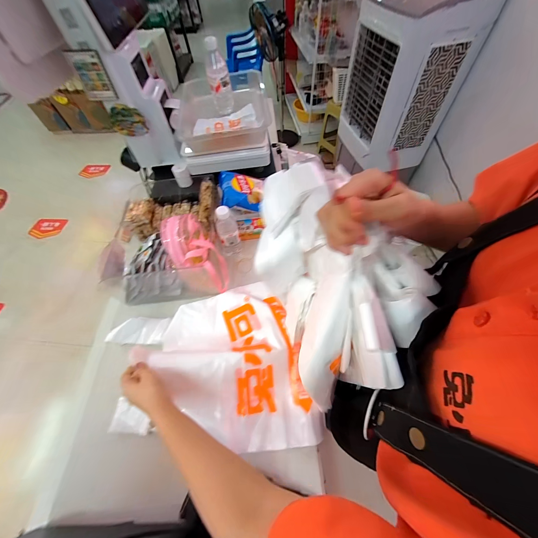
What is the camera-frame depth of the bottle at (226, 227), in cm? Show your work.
Opposite edges: (220, 205), (234, 254)
Actual span parallel to the image plane ≈ 14.0 cm
Span in pixels = √((234 − 220)² + (254 − 205)²) = 51 px
Focal length ≈ 230 px
Depth = focal length × actual span / span in pixels = 230 × 14.0 / 51 = 63.1 cm
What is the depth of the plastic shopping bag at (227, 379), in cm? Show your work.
Opposite edges: (109, 425), (322, 425)
Actual span parallel to the image plane ≈ 45.4 cm
Span in pixels = 322 − 109 = 213 px
Depth = focal length × actual span / span in pixels = 230 × 45.4 / 213 = 49.0 cm
